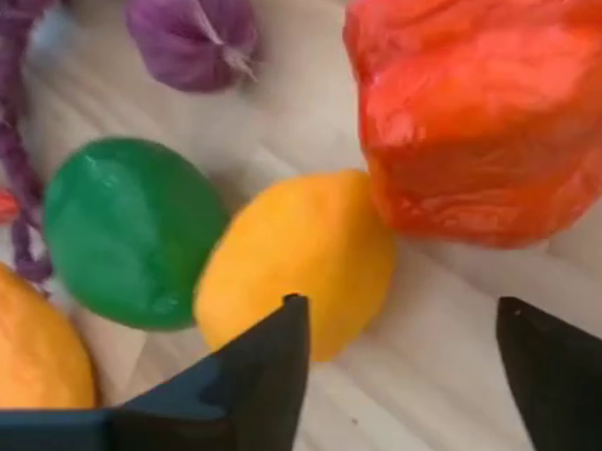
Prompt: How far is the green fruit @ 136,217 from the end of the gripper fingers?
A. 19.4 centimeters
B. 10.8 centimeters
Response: B

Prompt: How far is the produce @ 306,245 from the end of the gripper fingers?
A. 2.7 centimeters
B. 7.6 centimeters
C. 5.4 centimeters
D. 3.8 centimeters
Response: D

